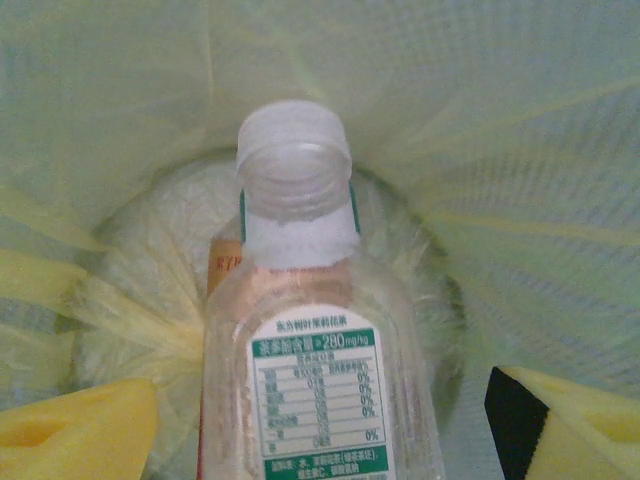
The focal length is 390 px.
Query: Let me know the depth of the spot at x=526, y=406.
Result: ~7.6 cm
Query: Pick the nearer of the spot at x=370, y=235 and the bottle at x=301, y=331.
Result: the bottle at x=301, y=331
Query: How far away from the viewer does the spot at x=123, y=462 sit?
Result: ~8.0 cm
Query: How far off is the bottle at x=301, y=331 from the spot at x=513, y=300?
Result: ~9.9 cm
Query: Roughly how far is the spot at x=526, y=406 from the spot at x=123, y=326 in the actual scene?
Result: ~19.4 cm
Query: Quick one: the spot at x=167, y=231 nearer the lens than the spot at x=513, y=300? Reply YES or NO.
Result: NO
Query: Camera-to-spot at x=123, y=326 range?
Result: ~20.7 cm
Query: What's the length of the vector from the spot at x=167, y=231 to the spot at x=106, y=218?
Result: ~3.0 cm
